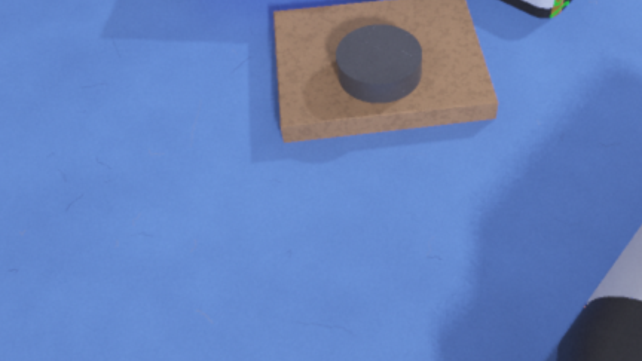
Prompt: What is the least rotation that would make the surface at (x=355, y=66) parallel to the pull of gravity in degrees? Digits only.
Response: 90

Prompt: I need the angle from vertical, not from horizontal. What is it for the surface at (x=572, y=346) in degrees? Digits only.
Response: 25

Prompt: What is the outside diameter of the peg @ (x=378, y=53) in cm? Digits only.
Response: 3.2

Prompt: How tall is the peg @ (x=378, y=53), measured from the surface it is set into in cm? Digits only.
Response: 1.0

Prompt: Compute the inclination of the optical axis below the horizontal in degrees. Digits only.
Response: 53

